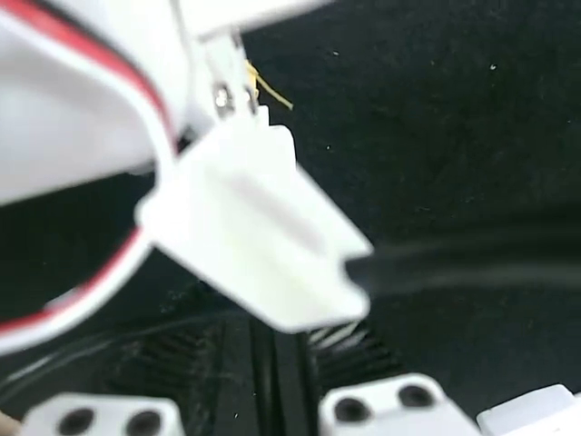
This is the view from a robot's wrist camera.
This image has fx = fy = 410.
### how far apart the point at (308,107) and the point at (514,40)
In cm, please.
Roughly 7.5 cm.

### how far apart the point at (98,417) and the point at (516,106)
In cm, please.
Roughly 16.1 cm.

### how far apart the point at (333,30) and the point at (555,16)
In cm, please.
Roughly 7.7 cm.

